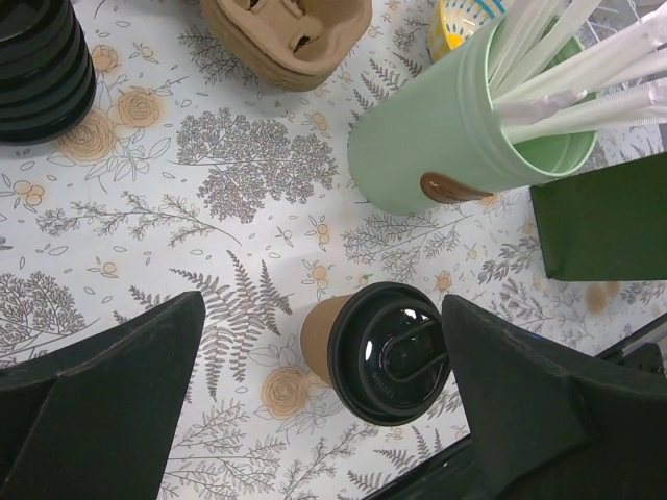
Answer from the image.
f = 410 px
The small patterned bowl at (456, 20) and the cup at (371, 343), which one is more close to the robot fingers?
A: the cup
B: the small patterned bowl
A
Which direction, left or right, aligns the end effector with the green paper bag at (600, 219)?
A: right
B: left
A
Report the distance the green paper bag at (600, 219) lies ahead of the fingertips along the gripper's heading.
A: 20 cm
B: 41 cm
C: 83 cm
A
